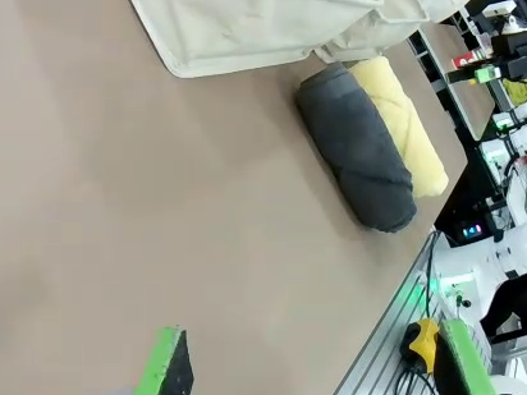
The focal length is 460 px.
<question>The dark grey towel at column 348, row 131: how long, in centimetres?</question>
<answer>Approx. 20.4 centimetres.</answer>
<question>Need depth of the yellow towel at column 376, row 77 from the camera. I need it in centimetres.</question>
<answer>Approx. 65.2 centimetres.</answer>
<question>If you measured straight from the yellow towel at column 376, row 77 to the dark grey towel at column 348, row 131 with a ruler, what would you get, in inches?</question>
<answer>Approx. 7.1 inches.</answer>
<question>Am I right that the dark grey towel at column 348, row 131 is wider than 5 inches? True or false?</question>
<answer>False.</answer>
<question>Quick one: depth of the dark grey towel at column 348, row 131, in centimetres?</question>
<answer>Approx. 51.6 centimetres.</answer>
